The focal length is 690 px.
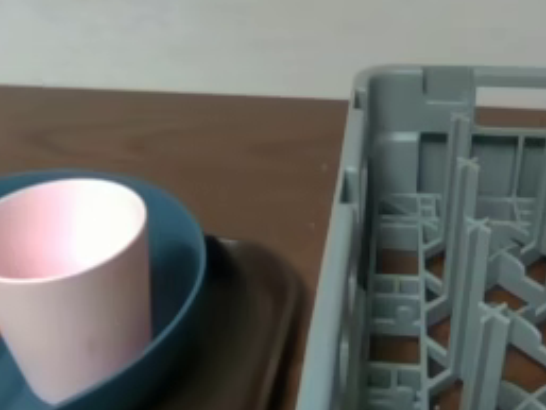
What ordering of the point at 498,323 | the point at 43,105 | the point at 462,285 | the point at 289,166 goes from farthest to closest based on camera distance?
the point at 43,105 → the point at 289,166 → the point at 462,285 → the point at 498,323

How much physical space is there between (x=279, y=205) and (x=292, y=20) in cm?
19.0

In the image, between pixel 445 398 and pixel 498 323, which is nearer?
pixel 498 323

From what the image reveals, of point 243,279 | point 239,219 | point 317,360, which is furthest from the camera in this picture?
point 239,219

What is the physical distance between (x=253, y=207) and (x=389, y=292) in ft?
0.415

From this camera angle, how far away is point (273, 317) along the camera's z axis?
1.166ft

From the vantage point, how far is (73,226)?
1.039 ft

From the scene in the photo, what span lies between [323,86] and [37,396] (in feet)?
1.209

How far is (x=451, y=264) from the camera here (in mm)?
356

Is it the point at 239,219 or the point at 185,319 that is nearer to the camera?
the point at 185,319

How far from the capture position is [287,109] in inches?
23.24

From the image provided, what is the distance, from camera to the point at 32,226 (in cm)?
31.3

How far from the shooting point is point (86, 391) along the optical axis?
0.876 ft

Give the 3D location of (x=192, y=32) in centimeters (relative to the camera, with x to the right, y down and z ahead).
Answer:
(-6.8, -14.8, 59.6)

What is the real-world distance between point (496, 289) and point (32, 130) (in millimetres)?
396

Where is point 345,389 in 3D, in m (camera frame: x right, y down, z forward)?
(0.024, 0.059, 0.222)

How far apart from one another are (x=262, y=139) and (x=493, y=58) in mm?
199

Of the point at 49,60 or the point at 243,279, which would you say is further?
the point at 49,60

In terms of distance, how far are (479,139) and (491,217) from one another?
0.164ft

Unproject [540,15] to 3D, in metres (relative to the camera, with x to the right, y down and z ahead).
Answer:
(0.209, -0.147, 0.524)

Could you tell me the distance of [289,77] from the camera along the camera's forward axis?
0.598 meters

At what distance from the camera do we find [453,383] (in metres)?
0.311

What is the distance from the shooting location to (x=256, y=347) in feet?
1.116
